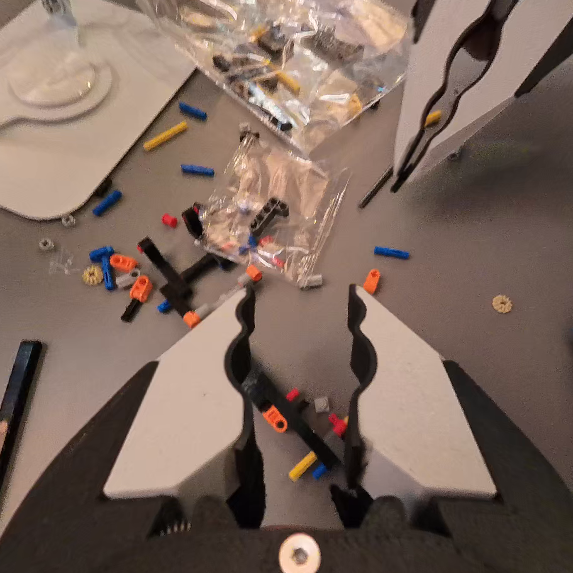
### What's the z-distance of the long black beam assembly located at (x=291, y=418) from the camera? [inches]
7 inches

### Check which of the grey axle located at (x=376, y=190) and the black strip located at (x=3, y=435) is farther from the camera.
The grey axle

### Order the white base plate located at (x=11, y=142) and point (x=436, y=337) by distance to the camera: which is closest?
Point (x=436, y=337)

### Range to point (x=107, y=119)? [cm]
29 centimetres

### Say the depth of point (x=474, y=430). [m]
0.07 metres

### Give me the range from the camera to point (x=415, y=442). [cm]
7 centimetres

